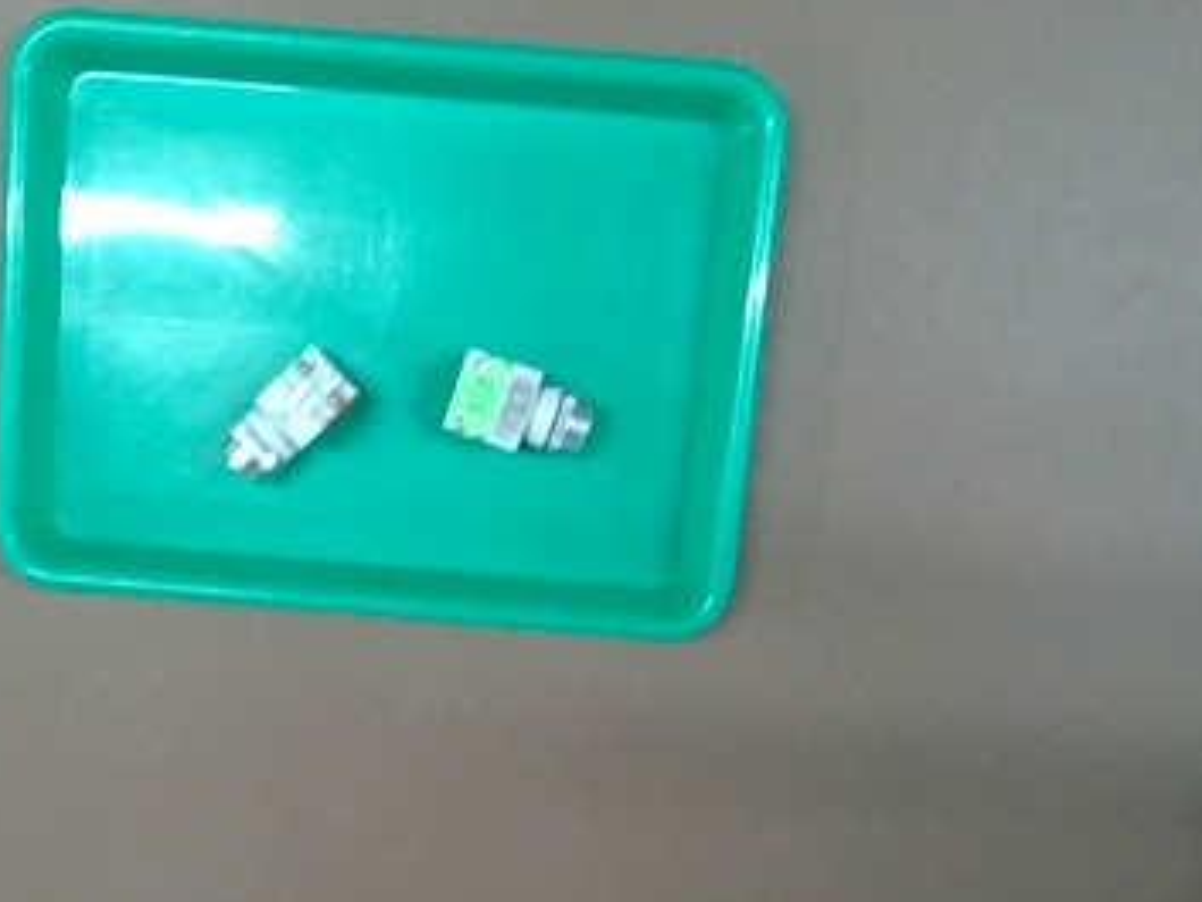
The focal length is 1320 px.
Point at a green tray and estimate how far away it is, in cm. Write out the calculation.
Pixel: (229, 195)
Endpoints: (3, 296), (756, 356)
Apparent span = √((756 - 3)² + (356 - 296)²) = 755 px
Real span ≈ 33.6 cm
Distance = focal length × real span / apparent span = 1320 × 33.6 / 755 = 58.7 cm
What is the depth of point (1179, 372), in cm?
60.5
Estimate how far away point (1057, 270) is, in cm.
59.8
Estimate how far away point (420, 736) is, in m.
0.64
